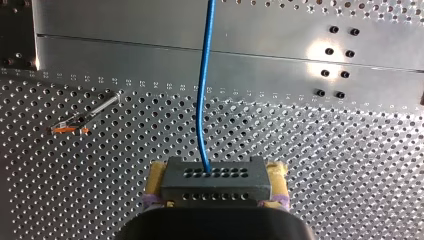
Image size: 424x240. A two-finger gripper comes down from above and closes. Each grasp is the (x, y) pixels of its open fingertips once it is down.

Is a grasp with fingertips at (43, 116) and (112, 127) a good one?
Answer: Yes

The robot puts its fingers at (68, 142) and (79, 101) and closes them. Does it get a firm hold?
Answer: Yes

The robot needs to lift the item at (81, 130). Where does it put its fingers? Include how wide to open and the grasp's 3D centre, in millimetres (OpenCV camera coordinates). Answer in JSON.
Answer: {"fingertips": [[52, 95], [102, 147]], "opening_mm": 73, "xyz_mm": [-145, -7, 323]}

